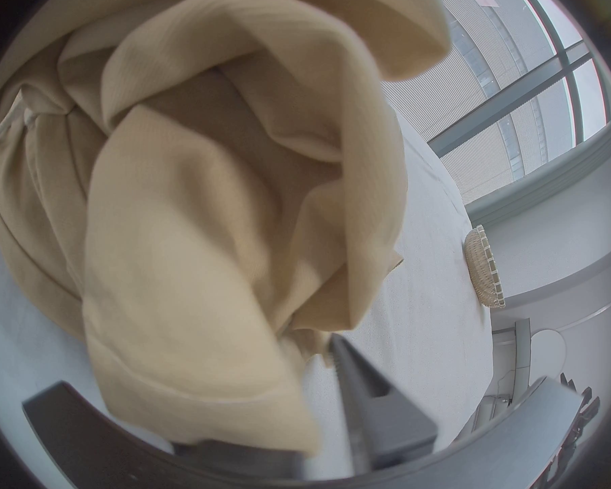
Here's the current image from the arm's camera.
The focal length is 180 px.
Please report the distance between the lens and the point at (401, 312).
about 6.3 in

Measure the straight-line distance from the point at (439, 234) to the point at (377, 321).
about 11.2 in

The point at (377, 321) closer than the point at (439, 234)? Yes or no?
yes

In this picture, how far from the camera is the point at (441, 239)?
about 12.0 in

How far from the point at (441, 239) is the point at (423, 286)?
about 6.7 in

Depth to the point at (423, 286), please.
about 8.0 in

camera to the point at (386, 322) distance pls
about 5.6 in

